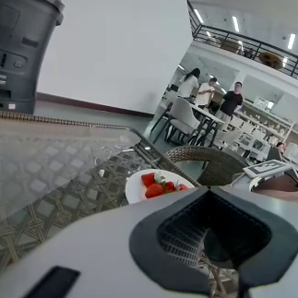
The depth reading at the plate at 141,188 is 0.29 meters.
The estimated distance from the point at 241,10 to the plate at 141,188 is 5.75 meters.
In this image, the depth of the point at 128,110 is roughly 2.52 meters.
